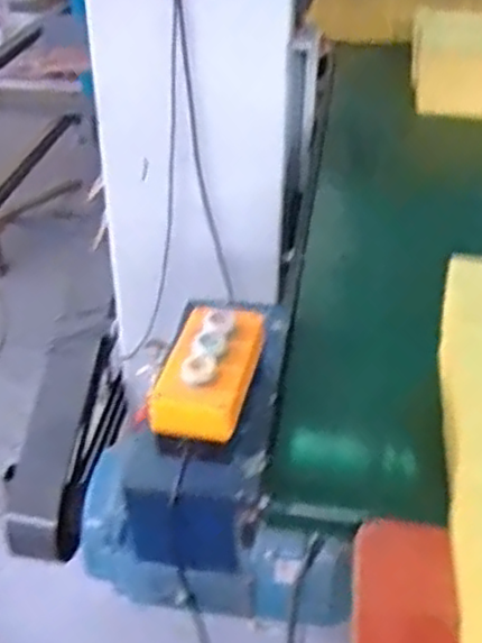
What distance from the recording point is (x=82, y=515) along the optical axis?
1.316m

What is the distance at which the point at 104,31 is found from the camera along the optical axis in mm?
1228

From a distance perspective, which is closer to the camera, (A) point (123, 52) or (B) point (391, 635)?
(B) point (391, 635)

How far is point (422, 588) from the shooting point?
1.965 feet

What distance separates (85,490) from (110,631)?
1.080 ft

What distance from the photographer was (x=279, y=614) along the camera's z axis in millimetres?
1256

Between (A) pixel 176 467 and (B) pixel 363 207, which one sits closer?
(A) pixel 176 467

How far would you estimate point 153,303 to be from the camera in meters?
1.411

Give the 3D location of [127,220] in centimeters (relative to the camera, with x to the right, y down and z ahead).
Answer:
(-20.2, -17.8, 140.0)

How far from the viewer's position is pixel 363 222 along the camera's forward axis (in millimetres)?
1174

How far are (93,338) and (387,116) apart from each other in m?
0.805

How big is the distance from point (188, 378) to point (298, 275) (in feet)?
1.131

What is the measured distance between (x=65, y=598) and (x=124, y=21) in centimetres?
105.3

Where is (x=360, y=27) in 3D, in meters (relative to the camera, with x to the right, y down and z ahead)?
(0.259, -0.639, 1.773)

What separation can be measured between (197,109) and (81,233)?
134.1 centimetres

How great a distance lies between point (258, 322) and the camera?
757 mm

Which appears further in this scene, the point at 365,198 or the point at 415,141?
the point at 415,141

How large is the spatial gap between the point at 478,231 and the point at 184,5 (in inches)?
44.49

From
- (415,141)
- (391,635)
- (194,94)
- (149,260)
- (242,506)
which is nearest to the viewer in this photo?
(391,635)

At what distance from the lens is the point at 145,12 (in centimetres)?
122.6

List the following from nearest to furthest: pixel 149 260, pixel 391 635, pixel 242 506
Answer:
pixel 391 635, pixel 242 506, pixel 149 260

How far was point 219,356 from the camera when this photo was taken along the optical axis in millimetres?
694

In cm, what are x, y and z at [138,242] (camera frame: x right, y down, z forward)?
(-18.2, -13.8, 139.6)
